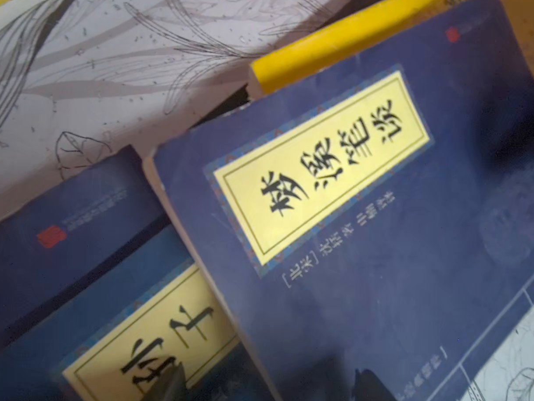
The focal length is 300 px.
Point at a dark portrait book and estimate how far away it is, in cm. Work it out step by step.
Location: (379, 238)
Edge pixels: (314, 74), (481, 366)
Apparent size = √((481 - 314)² + (366 - 74)²) = 336 px
Real size ≈ 13.0 cm
Distance = focal length × real size / apparent size = 300 × 13.0 / 336 = 11.6 cm
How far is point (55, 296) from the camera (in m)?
0.092
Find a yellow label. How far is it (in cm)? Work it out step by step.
Location: (291, 182)
Edge pixels: (305, 122), (348, 200)
Apparent size = √((348 - 305)² + (200 - 122)²) = 89 px
Real size ≈ 3.1 cm
Distance = focal length × real size / apparent size = 300 × 3.1 / 89 = 10.4 cm
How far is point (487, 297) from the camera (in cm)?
12.8
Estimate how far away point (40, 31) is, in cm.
17.2
